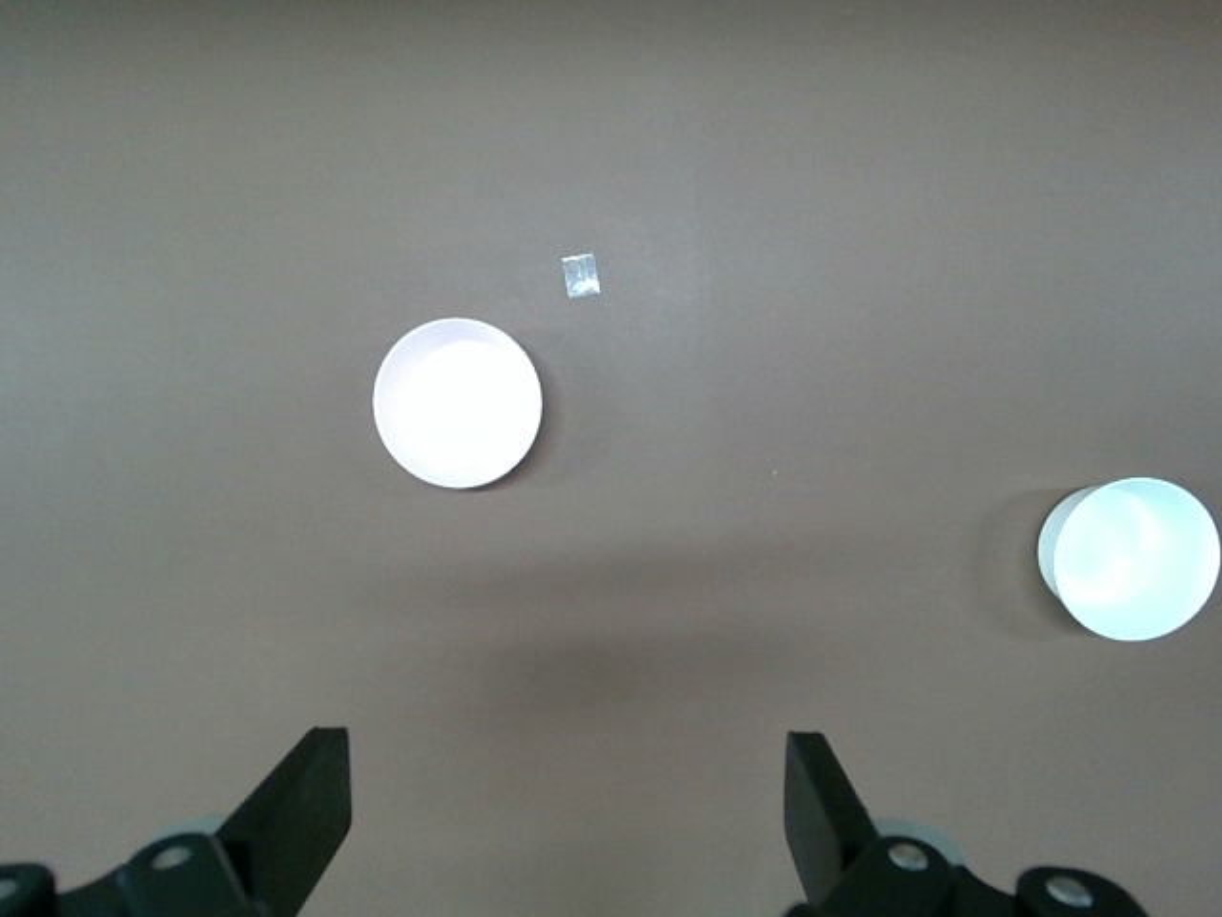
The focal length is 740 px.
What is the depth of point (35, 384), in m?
0.568
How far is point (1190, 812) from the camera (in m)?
0.593
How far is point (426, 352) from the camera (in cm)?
55.4
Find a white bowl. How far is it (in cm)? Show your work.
Pixel: (1131, 556)
Edge pixels: (1129, 478), (1129, 640)
Apparent size = 640 - 478 = 162 px
True size: about 12.1 cm
Distance = focal length * true size / apparent size = 740 * 12.1 / 162 = 55.3 cm
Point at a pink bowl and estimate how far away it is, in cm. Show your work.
Pixel: (459, 402)
Edge pixels: (381, 365), (533, 441)
Apparent size = sqrt((533 - 381)^2 + (441 - 365)^2) = 170 px
True size: about 12.5 cm
Distance = focal length * true size / apparent size = 740 * 12.5 / 170 = 54.4 cm
